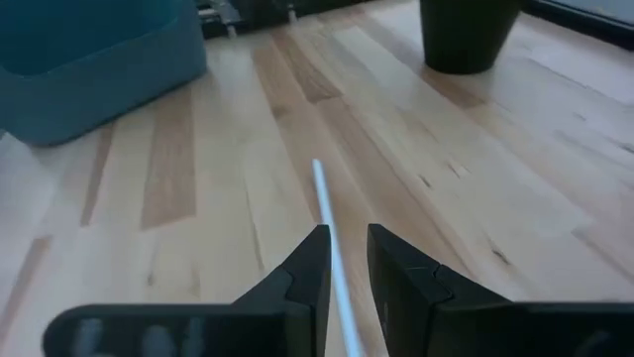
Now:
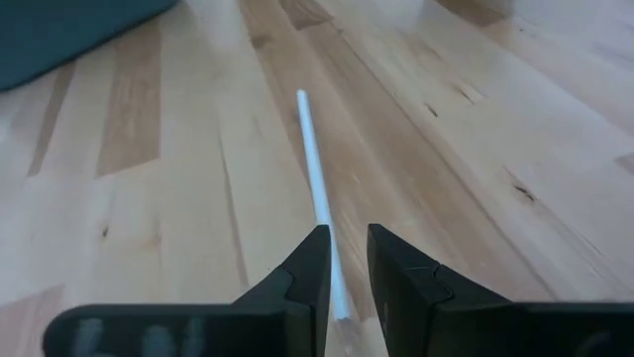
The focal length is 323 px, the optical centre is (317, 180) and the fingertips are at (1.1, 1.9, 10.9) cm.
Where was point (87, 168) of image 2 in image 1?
[133, 220]
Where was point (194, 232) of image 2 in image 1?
[228, 281]
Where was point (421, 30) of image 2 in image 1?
[416, 109]
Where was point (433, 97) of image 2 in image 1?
[426, 170]
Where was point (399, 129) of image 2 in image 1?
[399, 197]
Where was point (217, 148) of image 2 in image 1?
[246, 208]
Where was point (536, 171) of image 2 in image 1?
[510, 237]
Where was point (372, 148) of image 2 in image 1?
[377, 213]
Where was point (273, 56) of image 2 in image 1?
[291, 126]
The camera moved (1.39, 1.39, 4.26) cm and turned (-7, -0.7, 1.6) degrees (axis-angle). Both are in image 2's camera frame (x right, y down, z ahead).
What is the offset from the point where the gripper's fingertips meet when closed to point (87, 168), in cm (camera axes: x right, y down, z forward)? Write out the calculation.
Same point in image 1: (133, 220)
Lens distortion: small
Corrected for the turn = (133, 220) rotated by (7, 0.7, -1.6) degrees = (140, 185)
Shift in x = 140 - 87 = 53 px
Pixels from centre = 140 - 317 = -177 px
Depth = (focal length * move right - pixels from centre * move ahead) / shift = (323 * 1.39 - (-177) * 4.26) / 53 = (448.97 - (-754.02)) / 53 = 1202.99 / 53 = 22.7 cm
Right of the camera ~ -16.4 cm
Down from the camera ~ -0.9 cm
From the fingertips = (right, down, depth) - fingertips = (-16.4, -0.9, 22.7) - (1.1, 1.9, 10.9) = (-17.5, -2.8, 11.8) cm
Is that point where the fingertips would close? no
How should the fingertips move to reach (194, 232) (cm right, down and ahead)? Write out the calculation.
Same point in image 1: (228, 281)
Lens distortion: small
Corrected for the turn = (228, 281) rotated by (7, 0.7, -1.6) degrees = (237, 241)
Shift in x = 237 - 194 = 43 px
Pixels from centre = 237 - 317 = -80 px
Depth = (focal length * move right - pixels from centre * move ahead) / shift = (323 * 1.39 - (-80) * 4.26) / 43 = (448.97 - (-340.8)) / 43 = 789.77 / 43 = 18.4 cm
Right of the camera = (x - centre x) * depth / focal length = (194 - 317) * 18.4 / 323 = -7.0 cm
Down from the camera = (y - centre y) * depth / focal length = (232 - 180) * 18.4 / 323 = 3.0 cm
From the fingertips = (right, down, depth) - fingertips = (-7.0, 3.0, 18.4) - (1.1, 1.9, 10.9) = (-8.1, 1.1, 7.5) cm
Is that point where the fingertips would close? no
